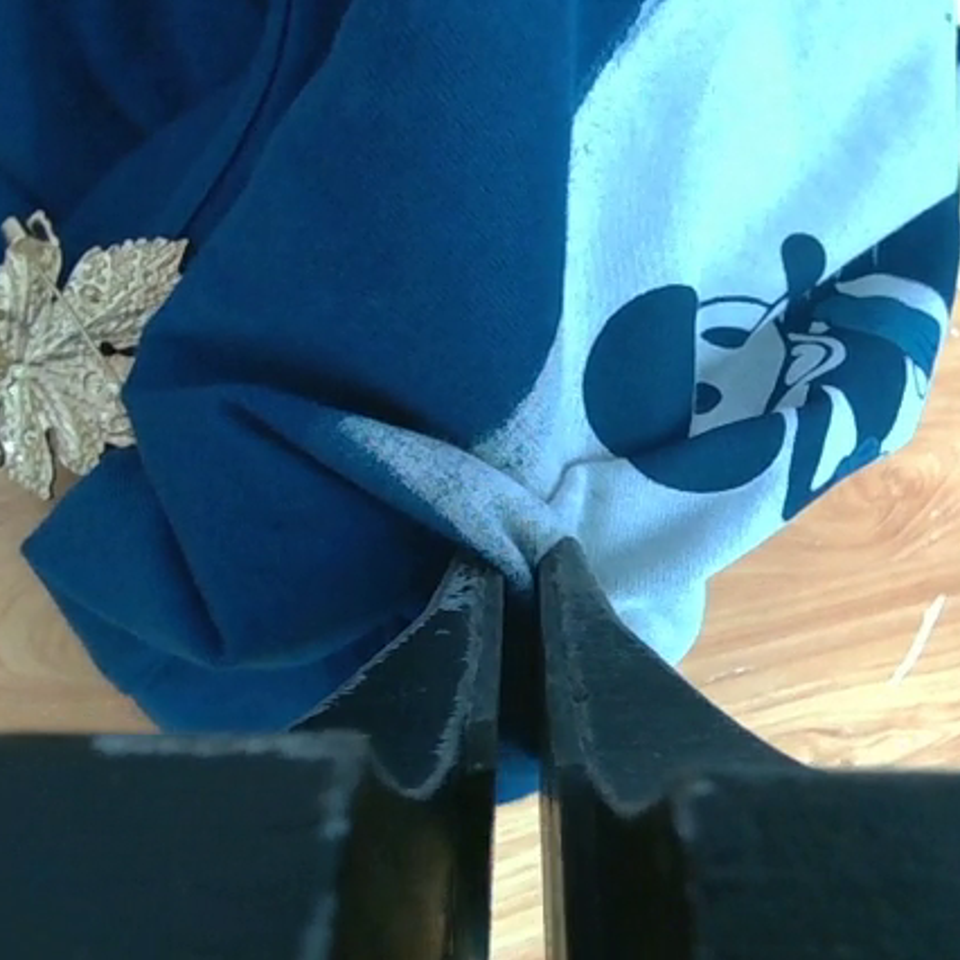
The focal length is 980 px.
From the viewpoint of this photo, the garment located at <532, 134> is 0.12 meters away.
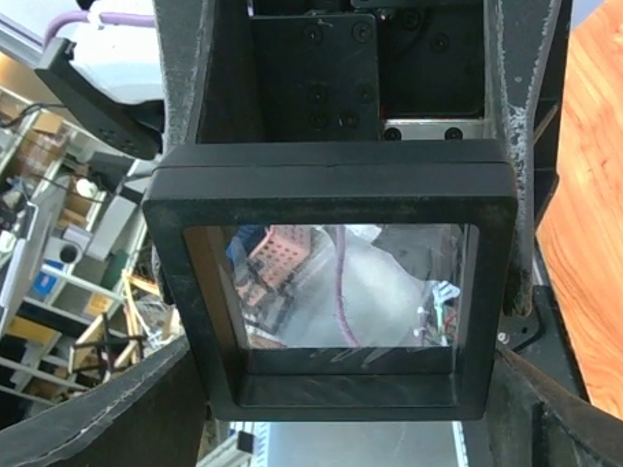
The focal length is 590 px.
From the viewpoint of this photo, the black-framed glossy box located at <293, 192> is 0.10 meters away.
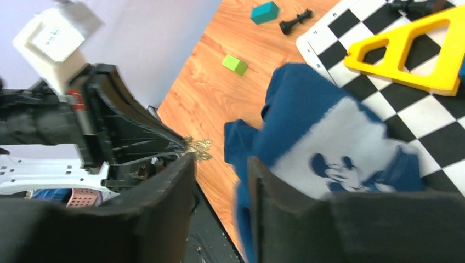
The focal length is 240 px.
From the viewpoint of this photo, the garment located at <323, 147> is 0.28 meters away.
